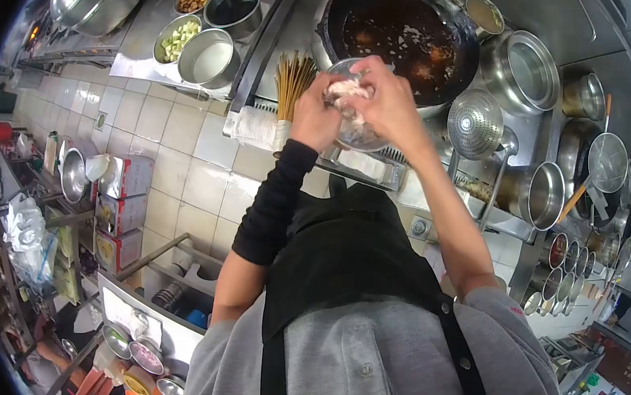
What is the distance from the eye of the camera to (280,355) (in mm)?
209

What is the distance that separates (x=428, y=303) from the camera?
23.9cm

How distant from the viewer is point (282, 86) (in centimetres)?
62.4

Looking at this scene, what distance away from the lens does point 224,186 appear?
4.933 ft

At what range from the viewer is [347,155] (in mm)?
655

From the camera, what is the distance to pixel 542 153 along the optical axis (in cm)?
69.7

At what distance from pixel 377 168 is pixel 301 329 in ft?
1.71

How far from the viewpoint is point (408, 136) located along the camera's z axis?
0.29 m

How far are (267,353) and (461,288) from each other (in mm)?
328

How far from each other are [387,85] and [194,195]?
154.8 cm

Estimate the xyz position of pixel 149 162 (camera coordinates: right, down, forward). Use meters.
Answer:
(-1.181, -0.243, 1.434)

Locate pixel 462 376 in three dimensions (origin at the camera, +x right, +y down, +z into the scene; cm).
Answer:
(12.5, 16.1, 14.6)

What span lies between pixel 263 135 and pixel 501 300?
25.77 inches

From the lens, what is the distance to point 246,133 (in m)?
0.66

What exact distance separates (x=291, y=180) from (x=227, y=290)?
0.632ft

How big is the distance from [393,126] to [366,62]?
0.10 metres

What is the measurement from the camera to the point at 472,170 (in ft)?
2.51

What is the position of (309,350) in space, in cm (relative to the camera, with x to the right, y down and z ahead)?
(-1.0, 14.5, 20.3)
